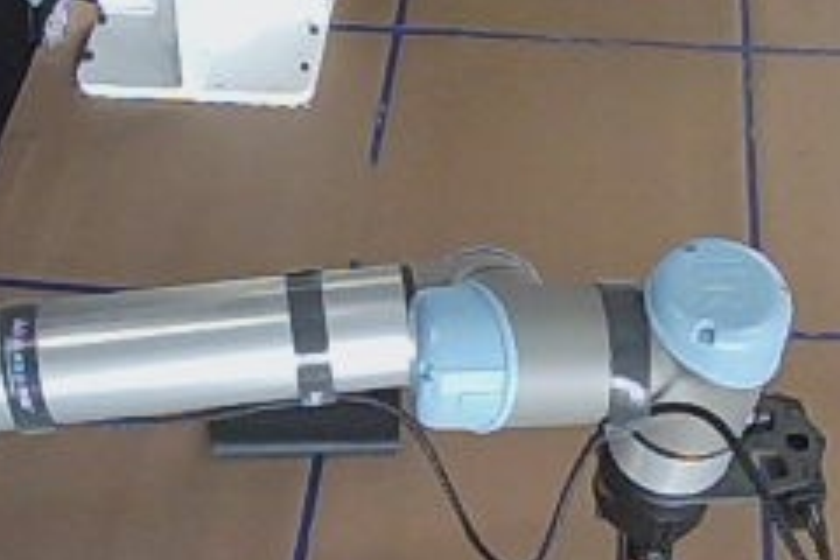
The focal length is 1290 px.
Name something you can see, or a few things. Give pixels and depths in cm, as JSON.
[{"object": "black mouse pad", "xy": [299, 428], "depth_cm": 115.1}]
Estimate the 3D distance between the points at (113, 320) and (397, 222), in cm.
59.5
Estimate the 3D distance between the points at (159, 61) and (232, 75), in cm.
8.7
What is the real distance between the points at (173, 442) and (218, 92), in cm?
44.2
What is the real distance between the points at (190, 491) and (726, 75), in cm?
74.3
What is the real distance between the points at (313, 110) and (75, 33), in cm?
29.9
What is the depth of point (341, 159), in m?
1.367
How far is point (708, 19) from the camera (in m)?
1.500
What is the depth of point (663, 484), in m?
0.744
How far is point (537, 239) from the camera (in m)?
1.304
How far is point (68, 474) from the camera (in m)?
1.150
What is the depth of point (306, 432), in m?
1.151
